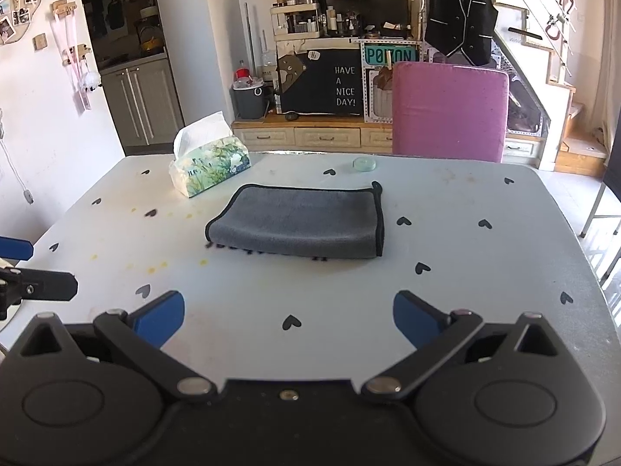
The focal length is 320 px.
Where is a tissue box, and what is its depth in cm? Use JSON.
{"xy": [210, 164], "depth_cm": 68.3}
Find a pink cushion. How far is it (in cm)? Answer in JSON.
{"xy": [449, 111], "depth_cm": 168.7}
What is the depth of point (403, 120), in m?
1.788
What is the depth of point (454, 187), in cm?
61.2
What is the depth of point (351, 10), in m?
1.873
